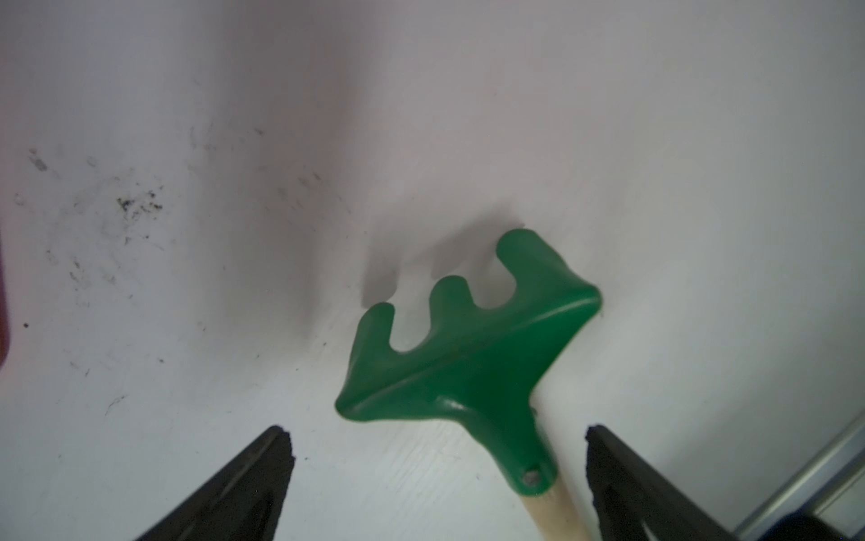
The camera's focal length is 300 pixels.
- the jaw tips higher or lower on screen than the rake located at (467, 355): lower
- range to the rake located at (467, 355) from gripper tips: 0.035 meters
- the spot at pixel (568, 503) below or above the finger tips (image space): below
